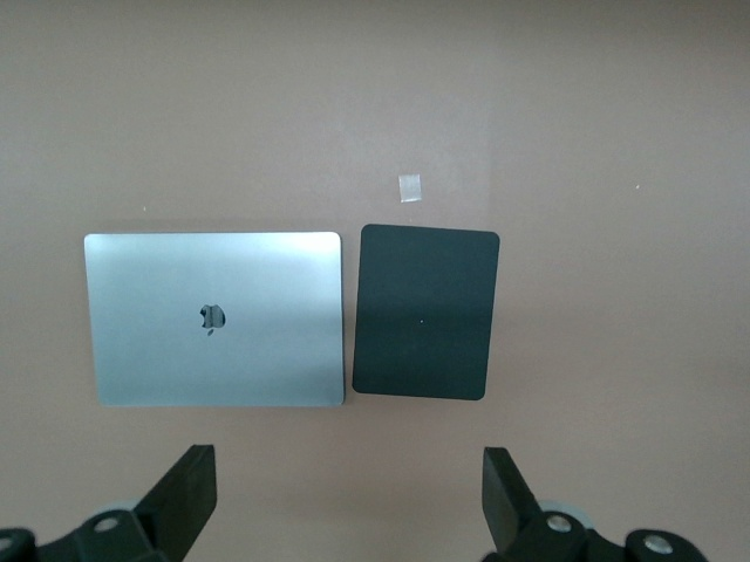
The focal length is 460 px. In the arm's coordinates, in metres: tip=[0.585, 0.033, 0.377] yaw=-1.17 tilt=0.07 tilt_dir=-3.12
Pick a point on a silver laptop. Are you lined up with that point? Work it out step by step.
Silver laptop: at (217, 319)
Spot straight below the gripper: (378, 289)
Gap right in the picture ≈ -0.192 m
Gap up in the picture ≈ -0.030 m
Picture right, in the arm's axes = (cos(yaw), sin(yaw)) = (cos(-1.17), sin(-1.17)) = (0.390, -0.921)
Picture up, in the arm's axes = (-sin(yaw), cos(yaw)) = (0.921, 0.390)
Move = gap right · picture right + gap up · picture up = -0.192 · (0.390, -0.921) + (-0.030) · (0.921, 0.390) = (-0.103, 0.165) m
Target = tip + move = (0.585, 0.033) + (-0.103, 0.165) = (0.482, 0.198) m
Length of the move = √((-0.103)² + 0.165²) = 0.195 m
Lined up (within 0.02 m)? 0.195 ≥ 0.02, so no
